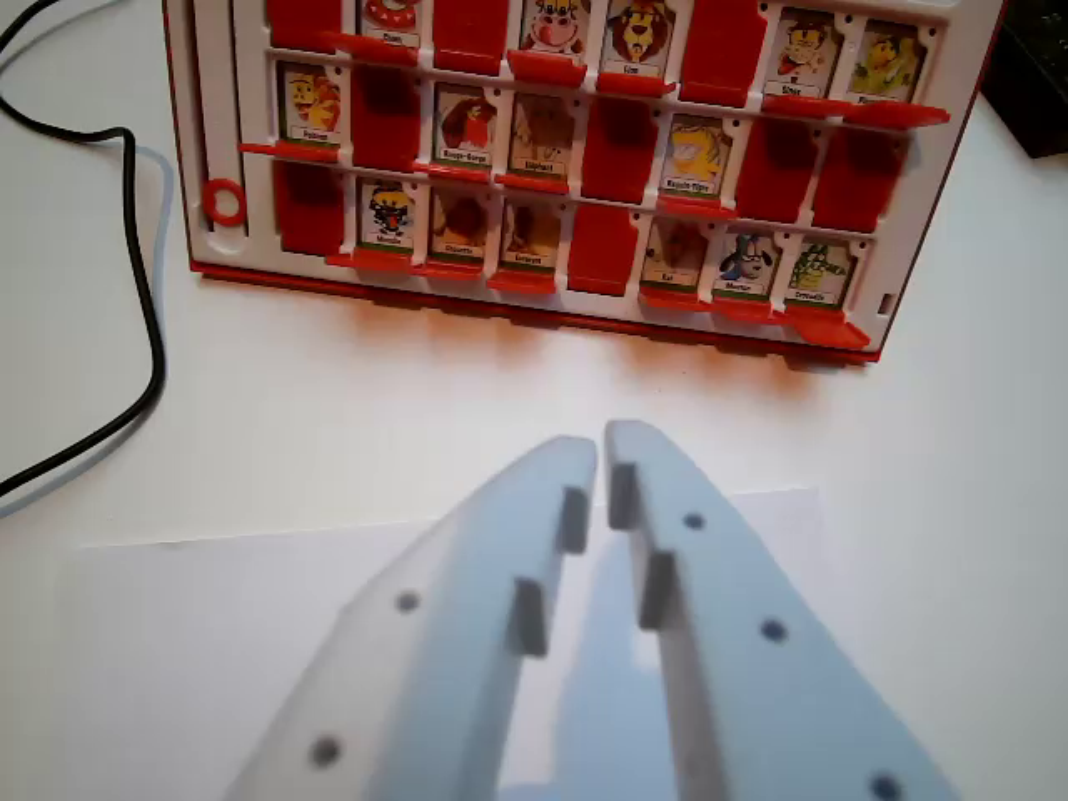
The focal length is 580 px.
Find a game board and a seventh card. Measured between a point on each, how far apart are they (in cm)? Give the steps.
Game board: at (217, 151), depth ≈ 24.1 cm
Seventh card: at (746, 264), depth ≈ 24.5 cm
Gap across the image ≈ 22.6 cm
Depth gap = 24.5 − 24.1 = 0.4 cm
Straight-line distance = √(gap across the image² + depth gap²) = √(22.6² + 0.4²) = 22.6 cm
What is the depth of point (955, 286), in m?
0.28
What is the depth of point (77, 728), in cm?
19.5
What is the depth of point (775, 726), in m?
0.05
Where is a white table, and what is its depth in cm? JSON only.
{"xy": [950, 484], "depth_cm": 24.0}
